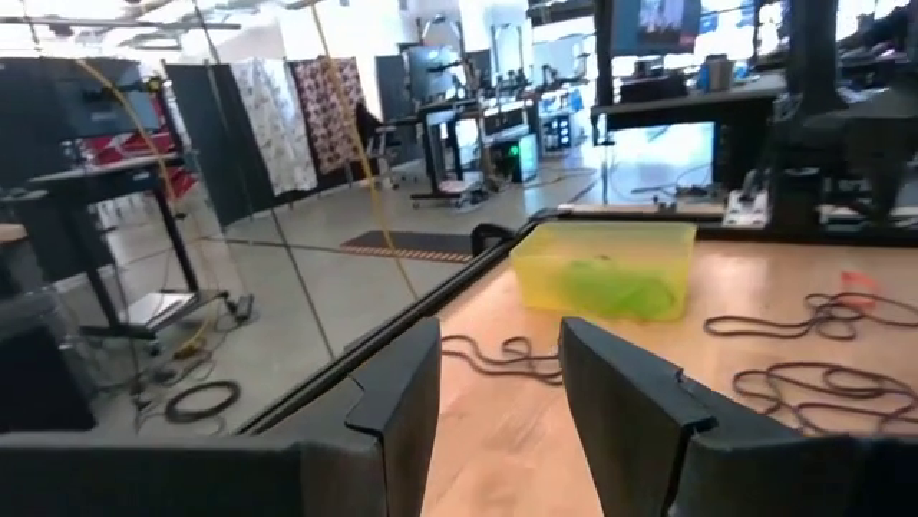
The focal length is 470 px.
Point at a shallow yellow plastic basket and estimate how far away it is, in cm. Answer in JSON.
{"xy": [604, 270], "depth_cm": 47.2}
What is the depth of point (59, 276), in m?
3.018
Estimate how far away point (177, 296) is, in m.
2.779
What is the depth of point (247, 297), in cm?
297.3
